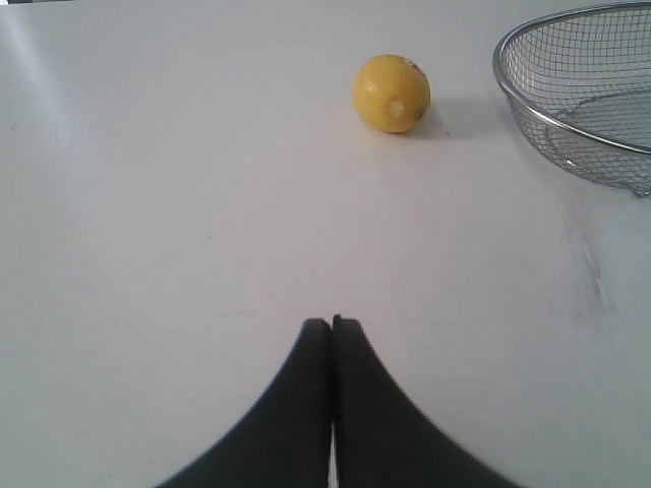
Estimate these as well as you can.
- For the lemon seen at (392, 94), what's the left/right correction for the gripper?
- right 4.8 centimeters
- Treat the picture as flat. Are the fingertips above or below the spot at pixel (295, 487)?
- above
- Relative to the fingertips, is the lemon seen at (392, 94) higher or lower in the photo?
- higher
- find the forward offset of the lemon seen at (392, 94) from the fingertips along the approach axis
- around 27.1 centimeters
